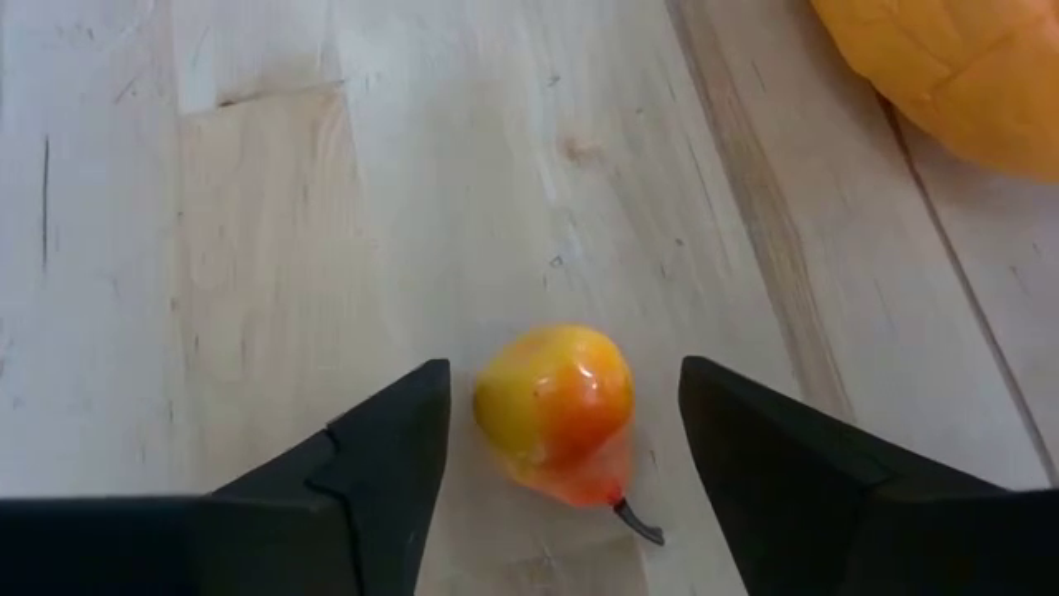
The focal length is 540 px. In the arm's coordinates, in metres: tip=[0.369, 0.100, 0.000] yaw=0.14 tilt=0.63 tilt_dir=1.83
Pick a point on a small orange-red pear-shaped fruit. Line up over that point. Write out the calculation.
Small orange-red pear-shaped fruit: pixel (555, 406)
Going straight down, the gripper lands at: (579, 386)
Offset right in the picture: about -0.005 m
Offset up in the picture: about -0.004 m
Picture right, in the arm's axes = (cos(yaw), sin(yaw)) = (cos(0.14), sin(0.14)) = (0.990, 0.140)
Picture up, in the arm's axes = (-sin(yaw), cos(yaw)) = (-0.140, 0.990)
Move = offset right * picture right + offset up * picture up = -0.005 * (0.990, 0.140) + (-0.004) * (-0.140, 0.990) = (-0.004, -0.005) m
Goal = tip + move = (0.369, 0.100) + (-0.004, -0.005) = (0.365, 0.095) m
Distance to move = sqrt((-0.004)^2 + (-0.005)^2) = 0.006 m
Lined up already (within 0.02 m)? 0.006 < 0.02, so yes
